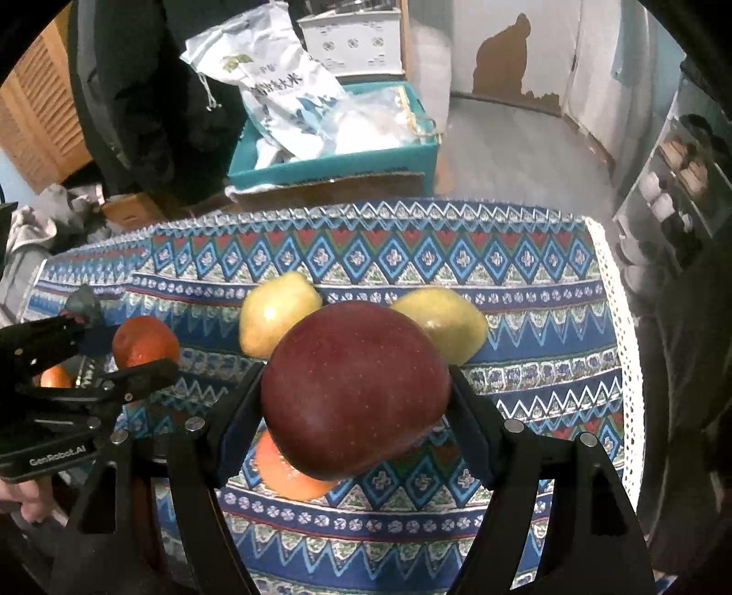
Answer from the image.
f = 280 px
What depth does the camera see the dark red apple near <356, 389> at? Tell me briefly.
Looks like 3.2 in.

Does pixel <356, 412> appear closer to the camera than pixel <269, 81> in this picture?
Yes

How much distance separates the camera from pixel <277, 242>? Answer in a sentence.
The camera is 11.6 in from pixel <277, 242>.

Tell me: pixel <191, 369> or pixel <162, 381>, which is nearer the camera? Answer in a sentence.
The closer one is pixel <162, 381>.

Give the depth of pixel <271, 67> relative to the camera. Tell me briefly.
Roughly 15.2 in.

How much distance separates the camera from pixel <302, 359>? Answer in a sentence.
Pixel <302, 359> sits about 3.5 in away.

